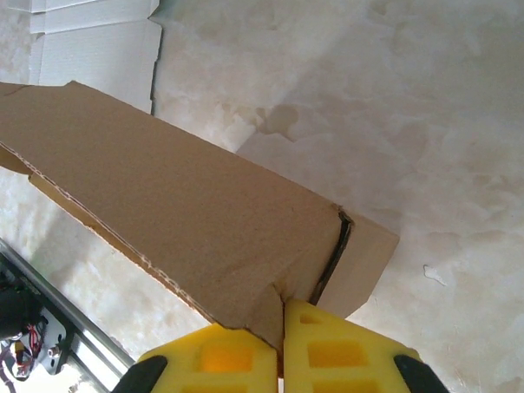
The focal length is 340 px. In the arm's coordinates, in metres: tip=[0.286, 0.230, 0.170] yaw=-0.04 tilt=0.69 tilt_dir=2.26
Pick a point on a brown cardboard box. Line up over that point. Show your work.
Brown cardboard box: at (232, 235)
Spot straight below the gripper: (388, 253)
Error right in the picture: about -0.008 m
Error up in the picture: about 0.024 m
Picture right, in the arm's axes = (cos(yaw), sin(yaw)) = (cos(-0.04), sin(-0.04)) = (0.999, -0.040)
Picture up, in the arm's axes = (-sin(yaw), cos(yaw)) = (0.040, 0.999)
Move = error right * picture right + error up * picture up = -0.008 * (0.999, -0.040) + 0.024 * (0.040, 0.999) = (-0.007, 0.024) m
Goal = tip + move = (0.286, 0.230) + (-0.007, 0.024) = (0.279, 0.254) m
Distance to move = sqrt((-0.007)^2 + 0.024^2) = 0.025 m
Lined up before moving (within 0.02 m)? 0.025 >= 0.02, so no
